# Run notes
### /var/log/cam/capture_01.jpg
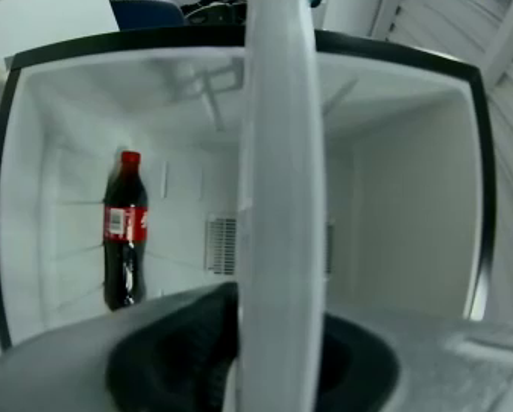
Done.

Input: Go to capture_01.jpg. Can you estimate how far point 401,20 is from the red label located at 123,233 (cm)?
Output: 386cm
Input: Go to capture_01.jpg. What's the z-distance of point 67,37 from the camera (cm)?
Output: 22cm
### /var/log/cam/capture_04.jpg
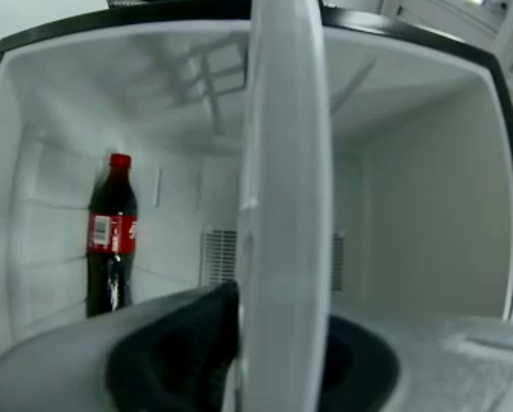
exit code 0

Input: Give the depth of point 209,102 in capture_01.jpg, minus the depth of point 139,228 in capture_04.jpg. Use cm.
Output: -9cm
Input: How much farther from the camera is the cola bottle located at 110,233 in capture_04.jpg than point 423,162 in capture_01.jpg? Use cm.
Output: 4cm
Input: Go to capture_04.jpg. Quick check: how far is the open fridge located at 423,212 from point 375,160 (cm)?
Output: 11cm
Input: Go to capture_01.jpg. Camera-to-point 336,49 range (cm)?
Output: 15cm
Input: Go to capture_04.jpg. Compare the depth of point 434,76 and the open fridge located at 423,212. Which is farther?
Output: the open fridge located at 423,212
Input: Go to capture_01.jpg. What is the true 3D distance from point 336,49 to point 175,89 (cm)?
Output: 15cm
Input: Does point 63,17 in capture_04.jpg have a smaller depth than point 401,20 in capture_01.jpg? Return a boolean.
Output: true
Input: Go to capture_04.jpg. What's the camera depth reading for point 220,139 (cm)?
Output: 31cm
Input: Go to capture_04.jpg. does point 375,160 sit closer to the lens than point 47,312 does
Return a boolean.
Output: false
